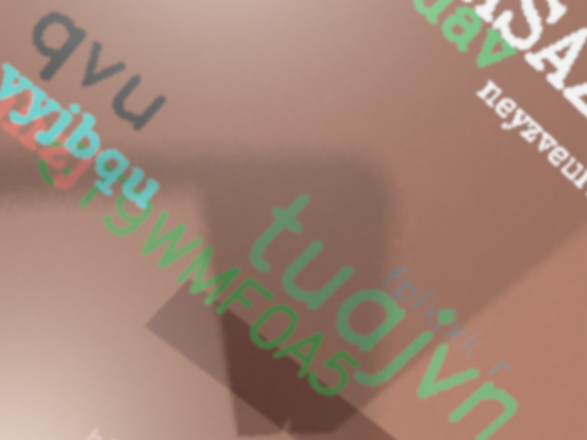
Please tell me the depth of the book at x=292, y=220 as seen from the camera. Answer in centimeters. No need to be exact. Approx. 11 centimeters.
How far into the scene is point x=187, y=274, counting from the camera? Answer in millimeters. Approx. 116 millimeters.
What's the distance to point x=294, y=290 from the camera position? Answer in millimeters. Approx. 118 millimeters.
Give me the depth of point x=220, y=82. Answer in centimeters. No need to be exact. Approx. 11 centimeters.
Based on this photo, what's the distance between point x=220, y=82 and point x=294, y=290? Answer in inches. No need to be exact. Approx. 1 inch.
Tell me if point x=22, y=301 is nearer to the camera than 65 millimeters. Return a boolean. False
